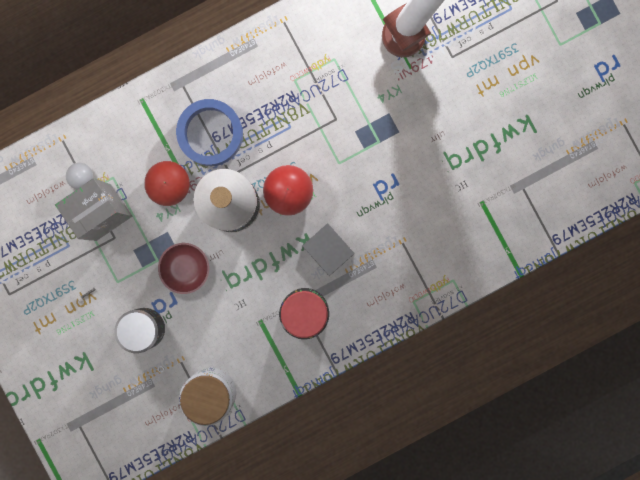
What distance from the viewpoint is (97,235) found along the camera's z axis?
8.187 ft

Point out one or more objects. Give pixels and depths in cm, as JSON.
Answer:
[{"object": "ball", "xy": [78, 175], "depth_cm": 252.6}]

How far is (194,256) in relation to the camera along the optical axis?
256.2 cm

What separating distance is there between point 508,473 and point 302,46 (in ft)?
2.44

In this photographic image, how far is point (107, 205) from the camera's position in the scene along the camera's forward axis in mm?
2369

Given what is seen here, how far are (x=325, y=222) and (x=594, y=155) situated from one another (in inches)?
17.34

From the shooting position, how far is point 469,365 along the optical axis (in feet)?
11.09

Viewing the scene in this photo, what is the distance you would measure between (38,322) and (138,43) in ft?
3.24

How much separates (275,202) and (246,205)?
0.623 ft

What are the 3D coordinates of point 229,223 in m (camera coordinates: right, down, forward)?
(-0.130, -0.024, 2.321)

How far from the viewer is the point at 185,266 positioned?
8.407 ft

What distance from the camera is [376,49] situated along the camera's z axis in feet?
8.44

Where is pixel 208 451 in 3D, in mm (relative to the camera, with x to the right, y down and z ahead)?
(-233, 442, 3377)

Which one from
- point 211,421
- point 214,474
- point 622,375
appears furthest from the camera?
point 214,474

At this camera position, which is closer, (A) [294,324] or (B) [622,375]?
(A) [294,324]

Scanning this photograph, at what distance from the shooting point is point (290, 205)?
8.207 ft

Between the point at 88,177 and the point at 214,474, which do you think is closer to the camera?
the point at 88,177

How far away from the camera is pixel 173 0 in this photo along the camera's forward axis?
321.3cm
